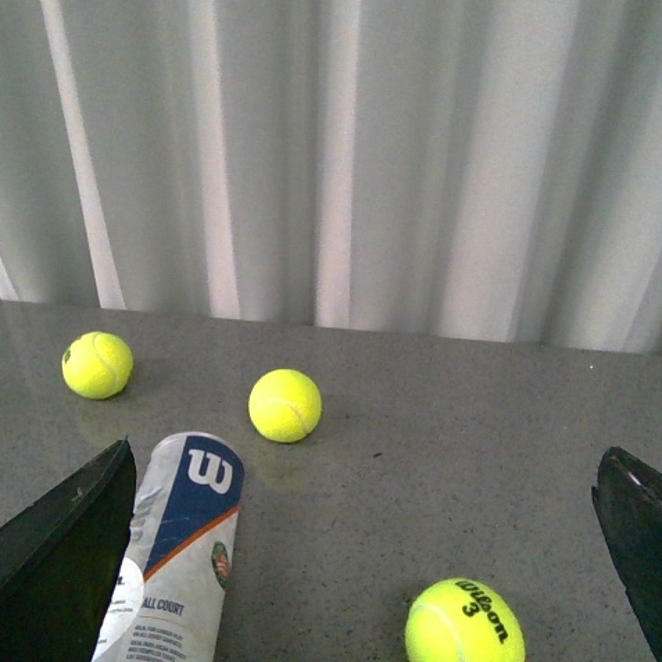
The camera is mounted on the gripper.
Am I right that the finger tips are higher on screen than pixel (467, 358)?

No.

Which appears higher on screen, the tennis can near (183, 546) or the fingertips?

The fingertips are higher in the image.

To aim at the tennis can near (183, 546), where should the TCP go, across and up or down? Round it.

Needs 9 cm left and 21 cm down to point at the tennis can near (183, 546).

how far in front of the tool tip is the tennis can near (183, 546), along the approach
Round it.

The tennis can near (183, 546) is 15 cm ahead.

